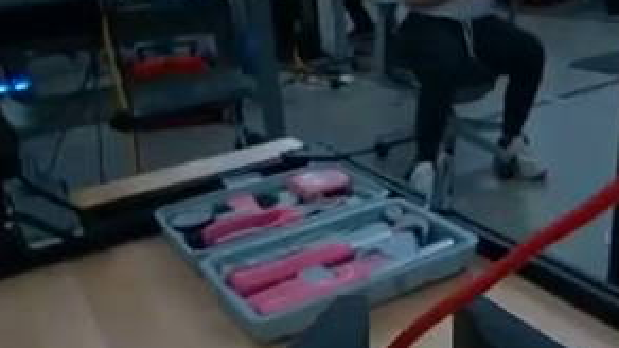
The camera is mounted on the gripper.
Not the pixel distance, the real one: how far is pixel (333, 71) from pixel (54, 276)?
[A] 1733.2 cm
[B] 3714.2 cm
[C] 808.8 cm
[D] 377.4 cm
[D]
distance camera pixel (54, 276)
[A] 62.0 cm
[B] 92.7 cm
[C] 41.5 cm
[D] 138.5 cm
[A]
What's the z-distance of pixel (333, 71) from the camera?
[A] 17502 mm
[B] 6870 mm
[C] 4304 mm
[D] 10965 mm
[C]
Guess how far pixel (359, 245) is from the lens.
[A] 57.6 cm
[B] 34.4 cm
[A]
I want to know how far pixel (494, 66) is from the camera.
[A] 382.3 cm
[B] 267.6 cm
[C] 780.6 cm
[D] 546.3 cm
[B]
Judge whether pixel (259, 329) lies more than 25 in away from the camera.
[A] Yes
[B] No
[B]
